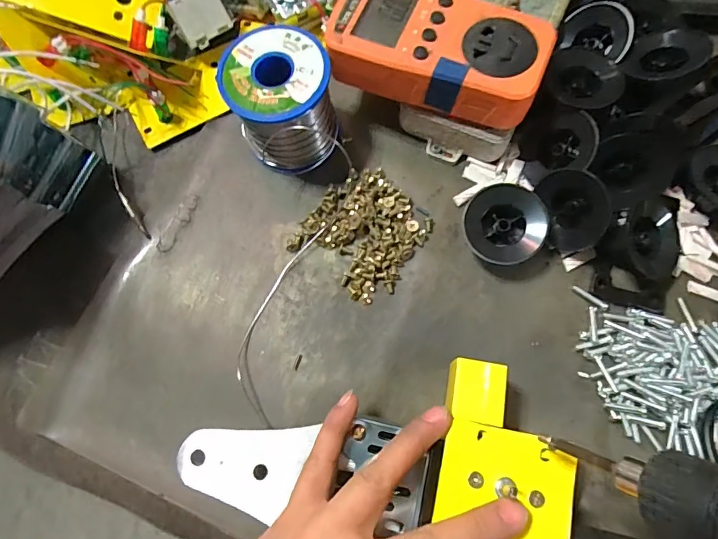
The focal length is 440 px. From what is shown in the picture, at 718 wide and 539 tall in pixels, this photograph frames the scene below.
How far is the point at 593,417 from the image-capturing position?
0.252 m

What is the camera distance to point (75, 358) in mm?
272

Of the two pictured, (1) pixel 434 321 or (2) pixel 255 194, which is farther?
(2) pixel 255 194

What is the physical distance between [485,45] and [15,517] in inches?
49.64

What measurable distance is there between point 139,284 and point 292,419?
0.427 feet

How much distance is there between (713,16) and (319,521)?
1.369ft

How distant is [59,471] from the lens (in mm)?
274

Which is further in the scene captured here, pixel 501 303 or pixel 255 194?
pixel 255 194

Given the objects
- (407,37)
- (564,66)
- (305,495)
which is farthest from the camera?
(564,66)

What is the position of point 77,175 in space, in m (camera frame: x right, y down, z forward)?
(-0.184, -0.062, 0.287)

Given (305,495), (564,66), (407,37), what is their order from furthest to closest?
(564,66), (407,37), (305,495)

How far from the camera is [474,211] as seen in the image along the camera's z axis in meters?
0.269

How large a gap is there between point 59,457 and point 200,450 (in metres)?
0.103

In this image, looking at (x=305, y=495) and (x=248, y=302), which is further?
(x=248, y=302)

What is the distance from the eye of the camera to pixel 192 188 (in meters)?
0.306

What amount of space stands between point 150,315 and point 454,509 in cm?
20.8

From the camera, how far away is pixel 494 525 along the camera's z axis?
191mm

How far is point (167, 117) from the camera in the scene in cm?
31.2

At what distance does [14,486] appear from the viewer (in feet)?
3.168

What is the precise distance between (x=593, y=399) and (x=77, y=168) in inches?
13.74

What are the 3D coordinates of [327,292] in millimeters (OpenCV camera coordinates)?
(-20, 15, 281)

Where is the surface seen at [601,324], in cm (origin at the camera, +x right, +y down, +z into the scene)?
(14.7, 3.3, 26.6)

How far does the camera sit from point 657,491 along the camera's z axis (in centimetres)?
13.9
